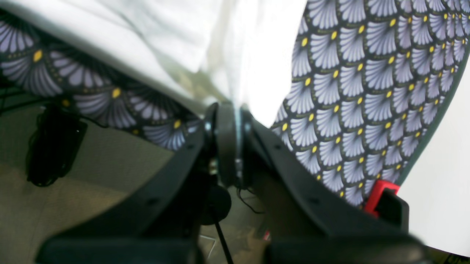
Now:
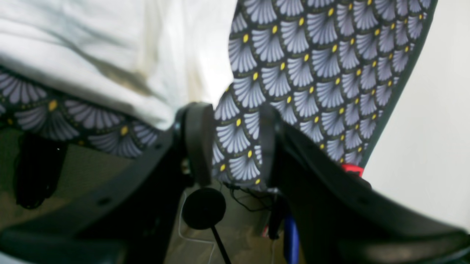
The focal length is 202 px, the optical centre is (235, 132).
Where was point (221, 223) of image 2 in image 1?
[225, 221]
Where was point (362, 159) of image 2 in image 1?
[400, 177]
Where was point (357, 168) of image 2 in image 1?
[393, 185]
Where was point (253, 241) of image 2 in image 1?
[253, 243]
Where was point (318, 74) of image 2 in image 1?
[370, 85]
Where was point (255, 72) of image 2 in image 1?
[308, 78]
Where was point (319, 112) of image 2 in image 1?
[363, 124]
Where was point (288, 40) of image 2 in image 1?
[345, 48]
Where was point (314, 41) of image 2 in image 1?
[371, 50]
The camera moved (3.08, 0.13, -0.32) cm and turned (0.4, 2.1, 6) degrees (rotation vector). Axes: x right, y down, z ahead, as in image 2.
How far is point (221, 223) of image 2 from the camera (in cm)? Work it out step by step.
Match in image 1: (225, 221)
Lens distortion: small
With the camera's turn undone = (225, 221) rotated by (-0.4, -2.1, -6) degrees = (227, 224)
Disparity in x = 227 - 221 = 6 px, too small to triangulate
Estimated depth ≈ 102.7 cm
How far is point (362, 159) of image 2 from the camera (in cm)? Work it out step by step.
Match in image 1: (400, 177)
Lens distortion: small
With the camera's turn undone = (400, 177) rotated by (-0.4, -2.1, -6) degrees = (392, 161)
Disparity in x = 392 - 362 = 30 px
Pixels from centre = 392 - 235 = 157 px
Depth = (focal length · move right - pixels from centre · move ahead) / disparity = (202 · 3.08 - 157 · (-0.32)) / 30 = (622.16 - (-50.24)) / 30 = 672.4 / 30 = 22.4 cm
